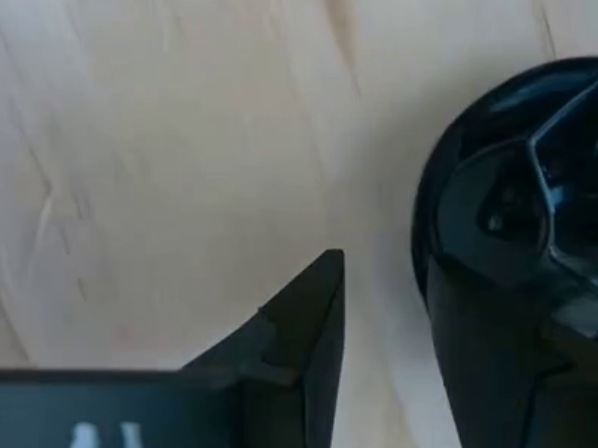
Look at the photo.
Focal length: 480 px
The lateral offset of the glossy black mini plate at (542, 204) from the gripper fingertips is 4.3 cm right.
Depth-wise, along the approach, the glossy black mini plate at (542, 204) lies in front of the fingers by 2.8 cm.
